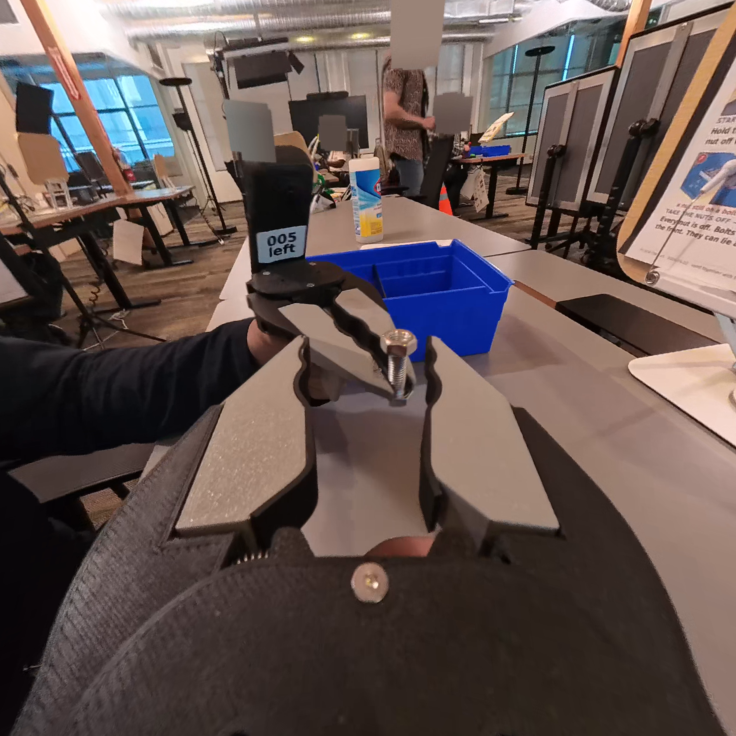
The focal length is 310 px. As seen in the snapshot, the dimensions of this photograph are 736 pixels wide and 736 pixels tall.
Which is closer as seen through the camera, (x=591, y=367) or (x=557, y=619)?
(x=557, y=619)

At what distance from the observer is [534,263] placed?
27.16 inches

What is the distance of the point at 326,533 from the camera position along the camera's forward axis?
247 millimetres

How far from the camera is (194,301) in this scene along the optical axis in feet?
9.124

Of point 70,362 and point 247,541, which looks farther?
point 70,362

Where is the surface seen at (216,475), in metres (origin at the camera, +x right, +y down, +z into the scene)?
(-0.035, 0.024, 0.071)

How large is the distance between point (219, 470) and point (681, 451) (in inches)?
14.85

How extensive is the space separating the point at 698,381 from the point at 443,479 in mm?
438

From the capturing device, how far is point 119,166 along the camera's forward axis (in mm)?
3956

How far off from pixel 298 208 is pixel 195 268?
401.4 centimetres

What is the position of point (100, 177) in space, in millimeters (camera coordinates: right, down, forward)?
(-3551, -2530, 4136)

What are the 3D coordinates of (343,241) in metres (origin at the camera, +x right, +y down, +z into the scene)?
(-0.079, -0.400, 0.987)

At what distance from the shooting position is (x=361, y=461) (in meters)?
0.300

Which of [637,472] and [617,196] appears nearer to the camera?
[637,472]

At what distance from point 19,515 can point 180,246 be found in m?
5.220

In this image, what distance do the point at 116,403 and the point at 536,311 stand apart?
581 mm

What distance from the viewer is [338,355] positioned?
0.183 meters

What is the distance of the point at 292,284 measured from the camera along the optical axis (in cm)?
23.3

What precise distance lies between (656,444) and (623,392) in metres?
0.074

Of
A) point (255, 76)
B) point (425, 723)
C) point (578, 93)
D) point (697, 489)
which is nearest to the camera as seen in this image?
point (425, 723)

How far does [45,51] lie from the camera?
333.3 centimetres

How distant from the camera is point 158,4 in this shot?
4048 millimetres

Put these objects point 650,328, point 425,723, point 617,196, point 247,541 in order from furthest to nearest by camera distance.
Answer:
point 617,196, point 650,328, point 247,541, point 425,723
